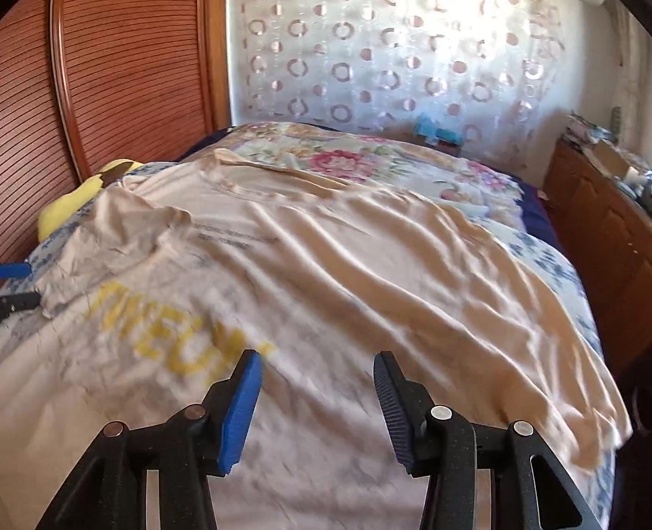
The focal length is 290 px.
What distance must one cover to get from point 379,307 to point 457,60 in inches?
78.70

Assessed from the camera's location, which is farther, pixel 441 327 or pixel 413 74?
pixel 413 74

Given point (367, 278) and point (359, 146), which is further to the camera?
point (359, 146)

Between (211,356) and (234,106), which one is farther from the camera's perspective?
(234,106)

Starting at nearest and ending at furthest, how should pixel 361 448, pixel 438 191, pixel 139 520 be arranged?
pixel 139 520 → pixel 361 448 → pixel 438 191

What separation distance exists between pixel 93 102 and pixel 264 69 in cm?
151.0

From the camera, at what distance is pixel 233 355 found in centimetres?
15.8

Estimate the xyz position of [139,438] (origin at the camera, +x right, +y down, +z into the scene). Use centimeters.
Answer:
(-5.2, 4.7, 6.1)

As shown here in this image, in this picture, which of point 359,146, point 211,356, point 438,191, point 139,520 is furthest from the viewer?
point 359,146

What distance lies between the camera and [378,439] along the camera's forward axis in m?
0.12

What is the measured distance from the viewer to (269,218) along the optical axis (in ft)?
0.80

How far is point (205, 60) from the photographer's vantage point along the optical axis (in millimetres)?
1013

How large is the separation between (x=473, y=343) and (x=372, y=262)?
9.1 cm

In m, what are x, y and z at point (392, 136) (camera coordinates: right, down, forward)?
(0.451, -0.874, 1.866)

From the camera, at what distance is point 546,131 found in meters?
1.46

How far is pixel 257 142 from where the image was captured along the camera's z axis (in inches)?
43.04

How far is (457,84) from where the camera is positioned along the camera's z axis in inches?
60.41

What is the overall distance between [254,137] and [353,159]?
0.43m

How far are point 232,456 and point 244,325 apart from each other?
0.356ft

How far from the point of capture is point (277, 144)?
1101 millimetres

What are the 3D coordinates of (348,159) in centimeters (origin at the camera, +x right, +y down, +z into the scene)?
(7.9, -36.7, 99.6)

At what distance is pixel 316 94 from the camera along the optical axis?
182.4cm
